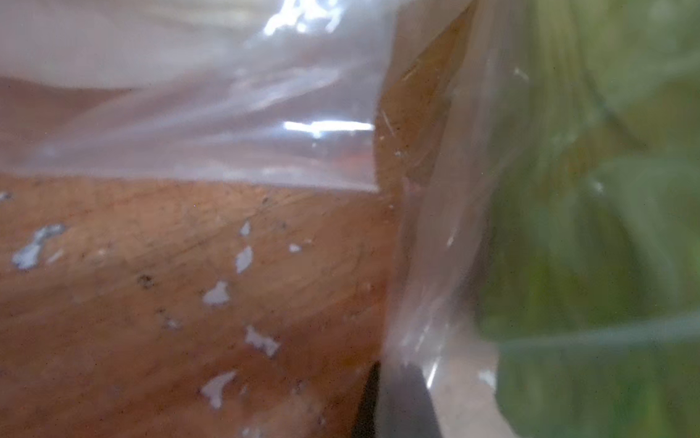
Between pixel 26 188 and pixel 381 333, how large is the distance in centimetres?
7.6

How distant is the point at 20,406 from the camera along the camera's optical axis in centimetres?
8.2

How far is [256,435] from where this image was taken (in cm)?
9.4

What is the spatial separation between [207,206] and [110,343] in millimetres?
28

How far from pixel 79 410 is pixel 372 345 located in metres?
0.056

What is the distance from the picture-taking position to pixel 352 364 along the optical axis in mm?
101

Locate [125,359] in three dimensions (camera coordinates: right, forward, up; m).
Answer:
(-0.041, 0.087, -0.023)

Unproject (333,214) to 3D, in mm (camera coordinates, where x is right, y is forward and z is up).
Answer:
(-3, 101, 2)

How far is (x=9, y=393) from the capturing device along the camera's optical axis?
0.268ft

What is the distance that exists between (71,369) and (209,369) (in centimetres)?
2.3

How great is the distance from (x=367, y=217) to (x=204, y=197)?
1.45 inches

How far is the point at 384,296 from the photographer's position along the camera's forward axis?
104 millimetres

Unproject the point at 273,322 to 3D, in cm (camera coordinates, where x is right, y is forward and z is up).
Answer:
(-1.6, 9.6, -2.0)

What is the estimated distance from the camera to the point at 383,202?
0.104 m

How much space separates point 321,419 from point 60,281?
0.187 feet

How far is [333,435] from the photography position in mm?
99

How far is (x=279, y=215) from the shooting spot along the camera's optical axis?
0.097m

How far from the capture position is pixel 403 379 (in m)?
0.092

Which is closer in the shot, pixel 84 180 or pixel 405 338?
pixel 84 180
